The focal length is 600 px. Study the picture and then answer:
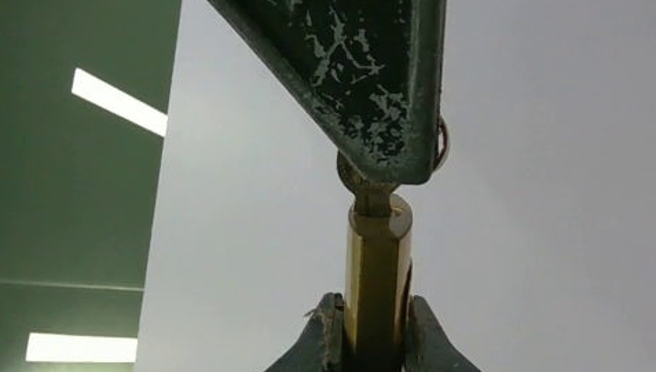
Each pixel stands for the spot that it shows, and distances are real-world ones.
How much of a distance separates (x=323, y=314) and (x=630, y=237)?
0.600 meters

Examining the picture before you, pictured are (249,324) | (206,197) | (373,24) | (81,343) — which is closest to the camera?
(373,24)

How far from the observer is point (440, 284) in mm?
698

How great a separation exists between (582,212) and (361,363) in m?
0.601

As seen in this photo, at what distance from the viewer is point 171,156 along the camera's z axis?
89.0 centimetres

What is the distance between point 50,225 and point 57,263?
0.375 feet

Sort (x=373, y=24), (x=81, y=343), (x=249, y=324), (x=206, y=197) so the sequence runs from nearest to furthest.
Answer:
(x=373, y=24), (x=249, y=324), (x=206, y=197), (x=81, y=343)

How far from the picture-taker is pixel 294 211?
2.581 feet

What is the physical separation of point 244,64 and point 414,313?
0.782 metres

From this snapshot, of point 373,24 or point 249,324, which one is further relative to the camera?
point 249,324

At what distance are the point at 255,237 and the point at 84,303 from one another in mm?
1017

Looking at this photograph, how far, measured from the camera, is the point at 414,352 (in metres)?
0.107

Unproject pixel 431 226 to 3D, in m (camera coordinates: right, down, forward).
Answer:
(0.127, 0.050, 0.719)

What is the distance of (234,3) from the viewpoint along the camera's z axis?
4.06 inches

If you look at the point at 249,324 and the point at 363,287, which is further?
the point at 249,324

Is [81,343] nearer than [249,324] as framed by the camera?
No

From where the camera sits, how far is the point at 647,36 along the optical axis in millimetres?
664

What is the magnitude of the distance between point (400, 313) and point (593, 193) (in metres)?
0.602

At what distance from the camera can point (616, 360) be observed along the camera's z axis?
0.603 meters

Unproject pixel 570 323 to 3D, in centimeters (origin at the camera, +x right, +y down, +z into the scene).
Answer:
(26.9, 15.2, 63.1)

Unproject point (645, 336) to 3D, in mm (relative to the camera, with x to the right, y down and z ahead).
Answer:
(339, 160, 596)

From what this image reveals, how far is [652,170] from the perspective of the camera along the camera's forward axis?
630 millimetres

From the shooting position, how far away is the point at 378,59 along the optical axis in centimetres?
10.1
